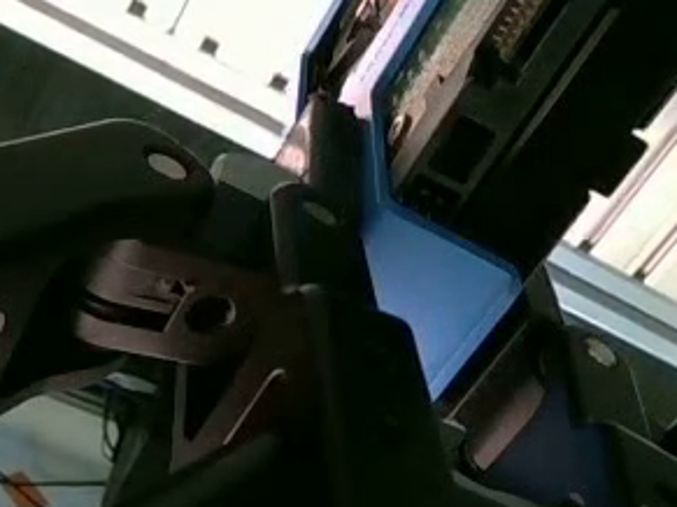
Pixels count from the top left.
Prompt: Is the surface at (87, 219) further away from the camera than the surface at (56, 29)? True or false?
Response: False.

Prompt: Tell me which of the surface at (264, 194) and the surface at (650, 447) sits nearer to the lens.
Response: surface at (650, 447)

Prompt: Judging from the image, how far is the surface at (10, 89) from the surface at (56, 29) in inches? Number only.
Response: 37.2

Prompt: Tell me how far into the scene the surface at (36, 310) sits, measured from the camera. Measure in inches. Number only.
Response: 4.0

